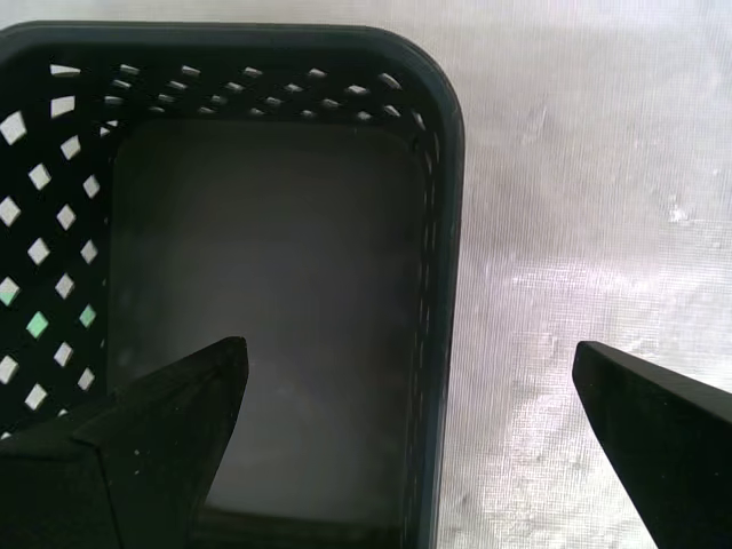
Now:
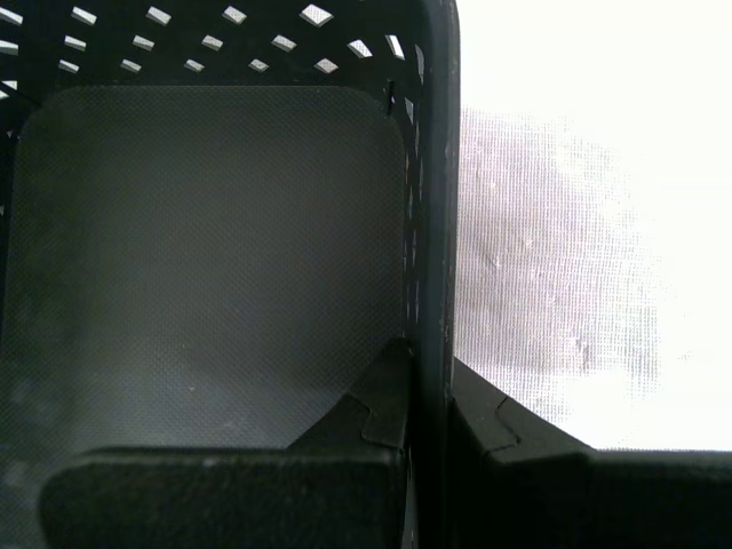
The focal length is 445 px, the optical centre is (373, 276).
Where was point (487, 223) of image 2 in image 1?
[480, 239]
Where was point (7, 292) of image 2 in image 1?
[107, 287]
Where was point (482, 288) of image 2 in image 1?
[473, 292]
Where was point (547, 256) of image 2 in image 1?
[528, 267]
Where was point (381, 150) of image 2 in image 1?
[394, 178]
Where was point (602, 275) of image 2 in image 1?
[573, 282]
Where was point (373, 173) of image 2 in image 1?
[387, 197]
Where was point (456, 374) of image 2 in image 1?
on the gripper
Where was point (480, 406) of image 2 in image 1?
on the gripper
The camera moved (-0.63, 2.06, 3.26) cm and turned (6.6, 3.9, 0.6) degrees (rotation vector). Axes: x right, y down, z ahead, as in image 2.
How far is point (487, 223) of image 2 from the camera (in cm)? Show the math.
Same point in image 1: (480, 239)
Lens distortion: small
Corrected for the turn = (480, 239) rotated by (-6.6, -3.9, -0.6) degrees = (448, 290)
Shift in y = 290 − 223 = 67 px
Pixels from centre = 290 − 276 = 14 px
Depth = (focal length × move down − pixels from centre × move ahead) / shift = (445 × 2.06 − 14 × 3.26) / 67 = (916.7 − 45.64) / 67 = 871.06 / 67 = 13.0 cm
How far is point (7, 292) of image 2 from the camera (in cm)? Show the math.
Same point in image 1: (107, 287)
Lens distortion: small
Corrected for the turn = (107, 287) rotated by (-6.6, -3.9, -0.6) degrees = (61, 343)
Shift in x = 61 − 7 = 54 px
Pixels from centre = 61 − 373 = -312 px
Depth = (focal length × move right − pixels from centre × move ahead) / shift = (445 × (-0.63) − (-312) × 3.26) / 54 = (-280.35 − (-1017.12)) / 54 = 736.77 / 54 = 13.6 cm
